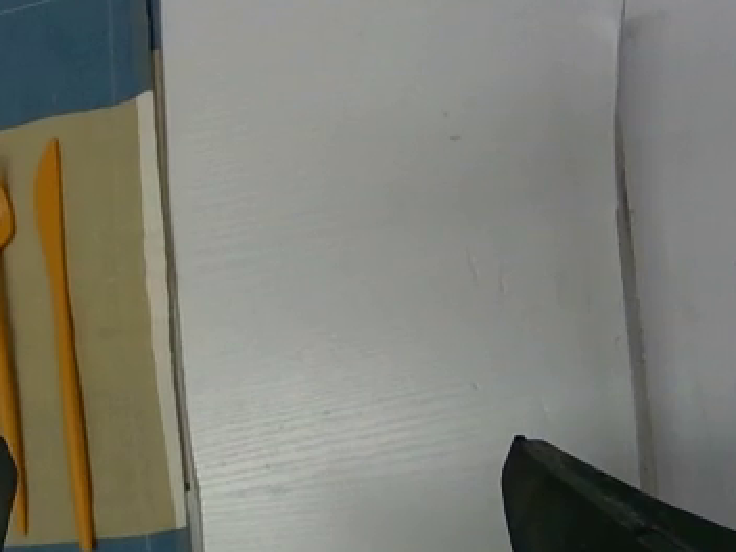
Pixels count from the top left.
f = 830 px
Camera distance of the spot at (264,341)? No need to be exact.
344mm
I need to know if the spot at (187,542) is closer than 190mm to the camera. Write 1 for yes and 0 for no.
0
How far does the spot at (379,318) lie from the point of view of this shot? No need to be exact.
340mm
I want to know how far the spot at (86,525) is from the camera. No need to be exact.
331mm
Estimate the distance from the camera to the spot at (415,24). No need to be exact.
365mm
Could you figure out which of the spot at (3,392) and the spot at (636,509) is farther away?
the spot at (3,392)
